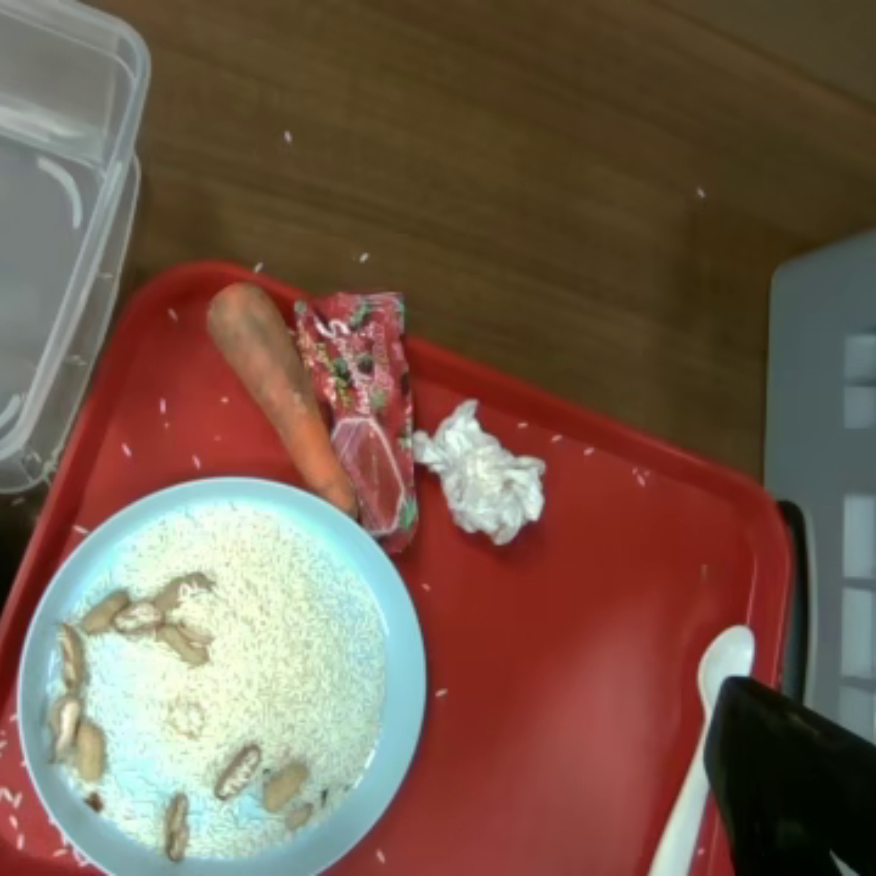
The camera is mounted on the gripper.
Question: Along the line the hand is pointing, how far ahead of the fingertips does the red snack wrapper at (349, 324) lie? Report lengths in centimeters.
Answer: Roughly 31.4 cm ahead of the tips.

Question: Along the line the hand is pointing, how far ahead of the fingertips does the pale blue bowl at (322, 840) lie? Report lengths in centimeters.
Answer: Roughly 17.5 cm ahead of the tips.

Question: Is the closest approach of the TCP's axis to the red snack wrapper at (349, 324) within 2.1 cm?
Answer: No.

Question: For the gripper to line up with the pale blue bowl at (322, 840), what vertical move in the gripper frame is needed? Report lengths in centimeters.
Answer: Looks like 25.4 cm down.

